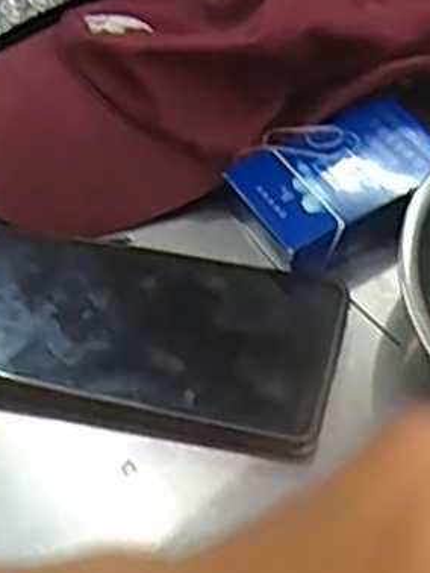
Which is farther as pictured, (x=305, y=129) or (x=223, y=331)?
(x=305, y=129)

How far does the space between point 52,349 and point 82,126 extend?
0.112m

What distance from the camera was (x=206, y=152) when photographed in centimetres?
40.3

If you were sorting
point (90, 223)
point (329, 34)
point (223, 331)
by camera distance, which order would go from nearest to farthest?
point (223, 331) < point (329, 34) < point (90, 223)

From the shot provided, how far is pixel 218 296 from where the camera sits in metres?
0.359

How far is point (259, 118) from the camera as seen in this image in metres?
0.401

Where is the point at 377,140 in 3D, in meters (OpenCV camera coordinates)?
(0.073, -0.066, 0.401)

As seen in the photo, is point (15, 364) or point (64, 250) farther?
point (64, 250)

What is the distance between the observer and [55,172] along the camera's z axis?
0.413 m

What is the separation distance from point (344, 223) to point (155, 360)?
98 millimetres

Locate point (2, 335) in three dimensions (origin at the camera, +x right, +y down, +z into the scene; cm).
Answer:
(-8.7, 2.0, 35.7)

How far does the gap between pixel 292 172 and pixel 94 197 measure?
0.316ft

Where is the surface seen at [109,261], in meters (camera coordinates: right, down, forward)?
(-0.046, -0.011, 0.380)

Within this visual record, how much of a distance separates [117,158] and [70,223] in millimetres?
39

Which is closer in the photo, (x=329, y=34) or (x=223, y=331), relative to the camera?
(x=223, y=331)

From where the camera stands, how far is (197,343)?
344 millimetres

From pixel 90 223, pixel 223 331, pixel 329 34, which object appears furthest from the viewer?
pixel 90 223

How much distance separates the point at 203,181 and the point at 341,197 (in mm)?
69

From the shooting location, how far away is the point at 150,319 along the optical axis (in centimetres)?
35.8

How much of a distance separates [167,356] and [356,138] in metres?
0.136

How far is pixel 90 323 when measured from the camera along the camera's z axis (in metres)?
0.360

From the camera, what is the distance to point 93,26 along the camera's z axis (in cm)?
40.1

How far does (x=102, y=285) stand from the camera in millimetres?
372
